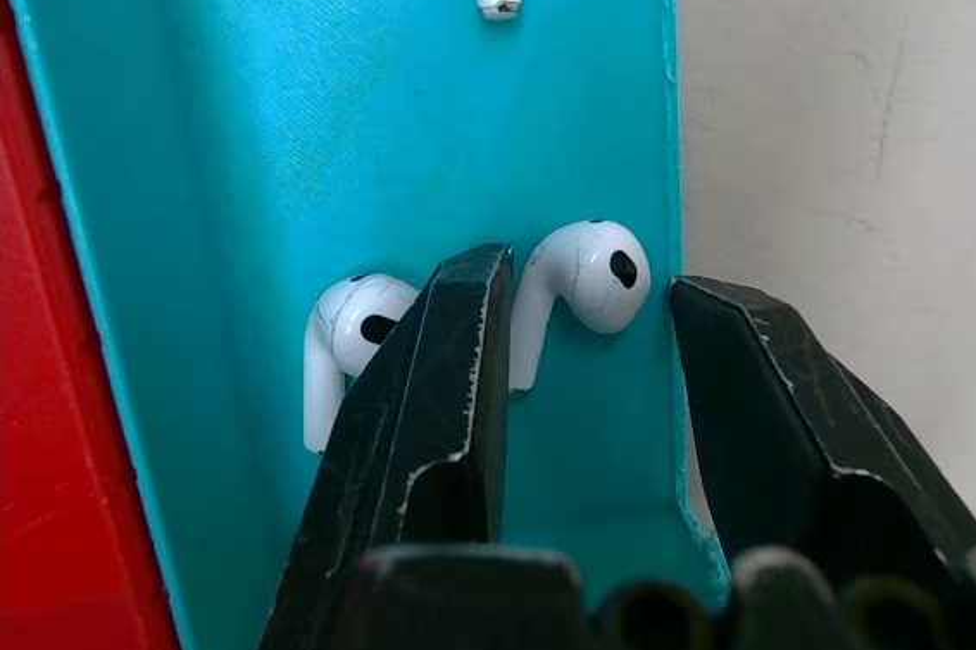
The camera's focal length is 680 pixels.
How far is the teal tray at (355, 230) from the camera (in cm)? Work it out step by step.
Real size ~ 7.9 cm
Opposite edges: (78, 251), (678, 206)
Apparent size = sqrt((678 - 78)**2 + (251 - 206)**2) = 602 px
Distance from the camera = focal length * real size / apparent size = 680 * 7.9 / 602 = 8.9 cm
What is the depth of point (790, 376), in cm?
6.8
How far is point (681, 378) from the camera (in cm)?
11.1
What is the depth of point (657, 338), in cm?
11.0
